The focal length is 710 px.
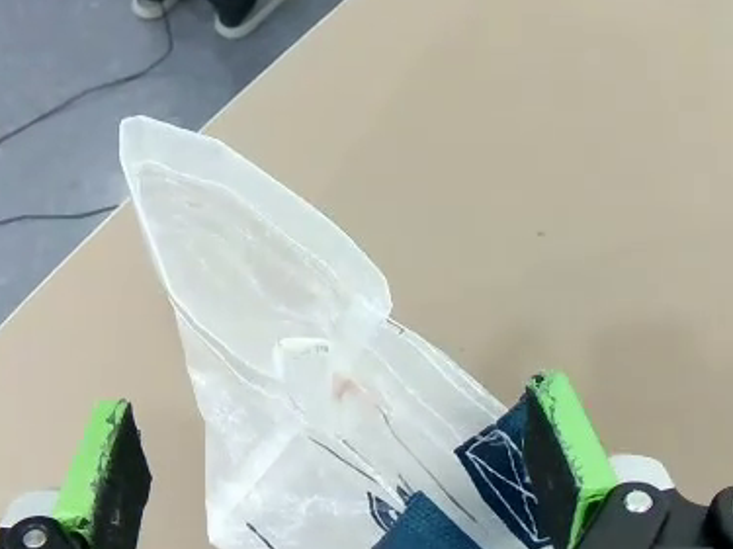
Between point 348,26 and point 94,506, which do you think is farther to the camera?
point 348,26

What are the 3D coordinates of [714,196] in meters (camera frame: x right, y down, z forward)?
(0.246, -0.052, 0.457)

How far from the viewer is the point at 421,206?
0.445 metres

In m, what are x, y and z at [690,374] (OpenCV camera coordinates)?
(0.212, 0.068, 0.430)

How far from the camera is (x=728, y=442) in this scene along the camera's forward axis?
42.0 centimetres

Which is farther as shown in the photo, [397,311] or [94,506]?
[397,311]

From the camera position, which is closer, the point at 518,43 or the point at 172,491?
the point at 172,491

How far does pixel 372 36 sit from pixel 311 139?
0.289 feet

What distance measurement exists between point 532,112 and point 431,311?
6.10 inches

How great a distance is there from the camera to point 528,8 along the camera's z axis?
481mm

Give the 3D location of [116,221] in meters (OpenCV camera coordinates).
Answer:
(-0.160, -0.032, 0.433)

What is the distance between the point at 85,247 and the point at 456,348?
0.242m

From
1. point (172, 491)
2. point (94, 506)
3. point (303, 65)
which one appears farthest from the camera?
point (303, 65)

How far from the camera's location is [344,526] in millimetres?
365

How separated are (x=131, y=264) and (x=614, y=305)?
0.307m

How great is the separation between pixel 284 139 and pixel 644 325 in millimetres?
263

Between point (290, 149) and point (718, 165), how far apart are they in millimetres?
303

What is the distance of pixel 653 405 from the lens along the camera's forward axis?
424 millimetres

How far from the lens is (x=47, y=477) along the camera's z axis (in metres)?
0.399

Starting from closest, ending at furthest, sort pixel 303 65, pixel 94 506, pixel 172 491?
pixel 94 506 < pixel 172 491 < pixel 303 65

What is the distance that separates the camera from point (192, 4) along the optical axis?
4.838 feet

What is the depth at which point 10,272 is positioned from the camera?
1.339 metres

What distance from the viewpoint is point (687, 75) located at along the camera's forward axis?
1.567 ft
